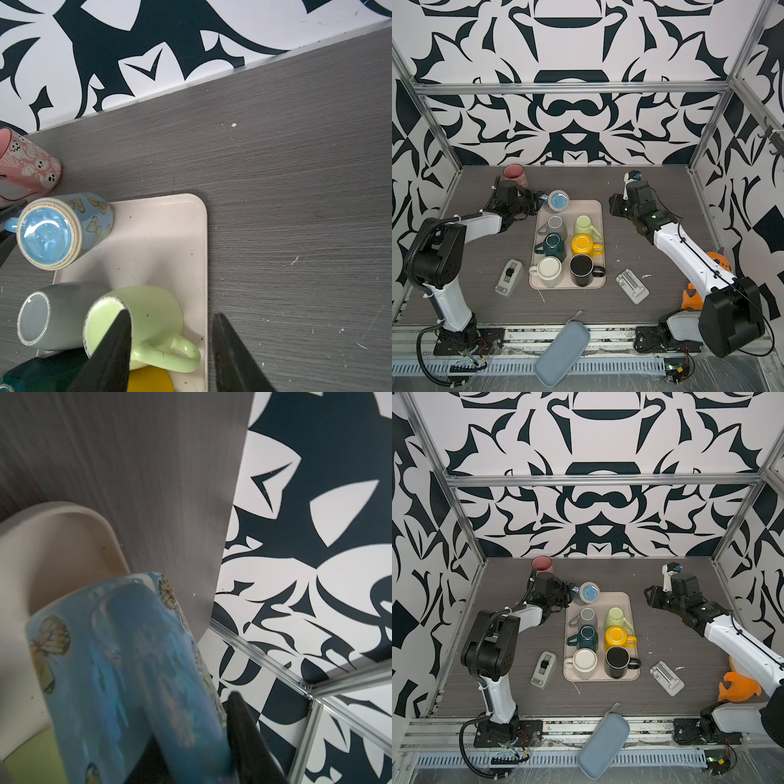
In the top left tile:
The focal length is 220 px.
### How far forward is the lime-green ceramic mug near (154, 315), measured from the fingertips along where the gripper points? Answer in mm. Number only.
92

### The pale blue butterfly-printed ceramic mug near (49, 231): still ahead of the fingertips after they advance 300 mm in the direction they face?
no

### Please report the distance between the lens and the pink ghost-patterned ceramic mug near (21, 162). Answer in mm. Number only.
408

### What depth would a depth sensor at the camera report for the grey ceramic mug near (55, 315)? Answer in mm. Number only.
251

### sideways offset the lime-green ceramic mug near (154, 315) vs gripper
Answer in mm. Number only. Positive means right.
-22

### Should the hand be moved left or right to match up with the pink ghost-patterned ceramic mug near (21, 162)?
left

### Relative to my fingertips, how far to the side is the pale blue butterfly-printed ceramic mug near (49, 231)? Answer in mm. Number only. Use signs: + is right.
-155

